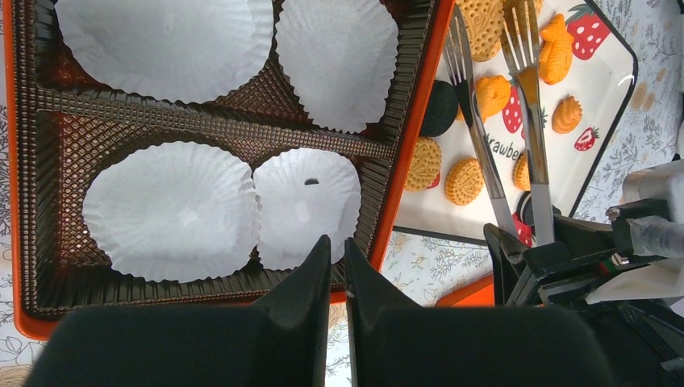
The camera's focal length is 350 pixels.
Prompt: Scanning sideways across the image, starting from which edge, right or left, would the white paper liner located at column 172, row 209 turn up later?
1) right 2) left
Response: 1

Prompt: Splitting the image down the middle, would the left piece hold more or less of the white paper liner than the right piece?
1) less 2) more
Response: 2

